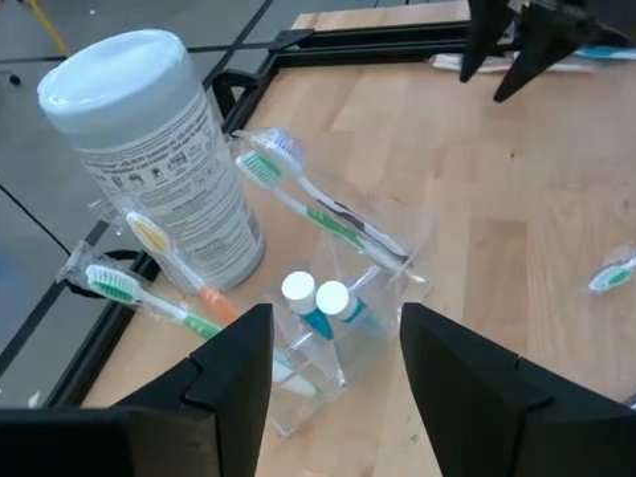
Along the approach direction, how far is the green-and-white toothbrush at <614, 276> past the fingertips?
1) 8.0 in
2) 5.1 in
1

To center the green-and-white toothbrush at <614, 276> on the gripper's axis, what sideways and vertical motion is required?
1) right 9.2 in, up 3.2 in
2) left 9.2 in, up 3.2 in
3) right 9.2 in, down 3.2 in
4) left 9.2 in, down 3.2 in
3

